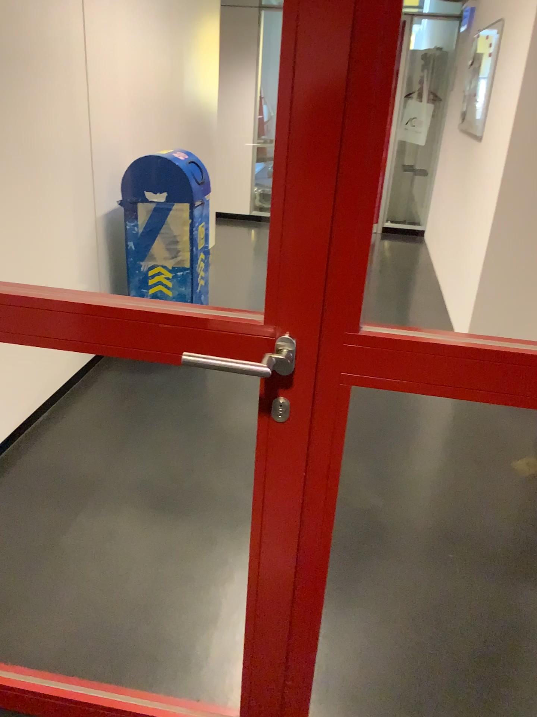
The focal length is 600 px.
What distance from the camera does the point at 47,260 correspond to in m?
2.58

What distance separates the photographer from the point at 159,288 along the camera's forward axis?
3.19 meters

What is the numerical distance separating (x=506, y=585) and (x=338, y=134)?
1.70 meters

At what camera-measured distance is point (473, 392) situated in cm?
93

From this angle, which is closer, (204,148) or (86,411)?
(86,411)

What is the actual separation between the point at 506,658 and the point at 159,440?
5.12 feet

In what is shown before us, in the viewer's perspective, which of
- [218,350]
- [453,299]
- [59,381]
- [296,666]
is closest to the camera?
[218,350]

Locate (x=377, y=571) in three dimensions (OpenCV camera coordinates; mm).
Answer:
(357, 711, 1973)

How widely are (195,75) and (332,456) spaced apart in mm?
4098

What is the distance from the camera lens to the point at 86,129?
280 centimetres

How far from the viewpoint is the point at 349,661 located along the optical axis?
1.66 m

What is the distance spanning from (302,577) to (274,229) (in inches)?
26.3

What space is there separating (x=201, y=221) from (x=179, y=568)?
181cm

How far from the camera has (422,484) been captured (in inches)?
96.0

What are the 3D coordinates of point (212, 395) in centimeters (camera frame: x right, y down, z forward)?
(-29, 20, 305)

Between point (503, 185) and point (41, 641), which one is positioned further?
point (503, 185)

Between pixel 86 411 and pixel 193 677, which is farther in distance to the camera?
pixel 86 411

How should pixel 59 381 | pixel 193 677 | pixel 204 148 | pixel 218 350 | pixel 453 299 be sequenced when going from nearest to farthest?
pixel 218 350
pixel 193 677
pixel 59 381
pixel 453 299
pixel 204 148

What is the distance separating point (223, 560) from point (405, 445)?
1080 mm

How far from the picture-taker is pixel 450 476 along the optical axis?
8.22ft

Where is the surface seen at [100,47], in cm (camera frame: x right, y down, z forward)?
(-80, -146, 283)

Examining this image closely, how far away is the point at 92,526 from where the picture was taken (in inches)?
82.1

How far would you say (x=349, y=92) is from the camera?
799 mm
